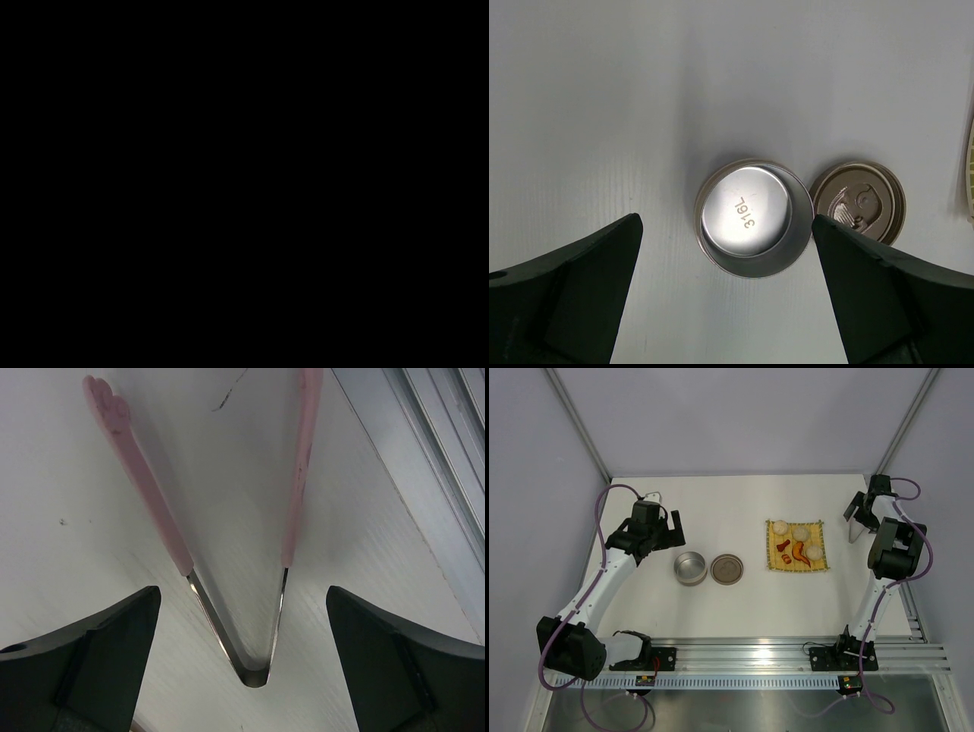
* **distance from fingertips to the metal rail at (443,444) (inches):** 4.8
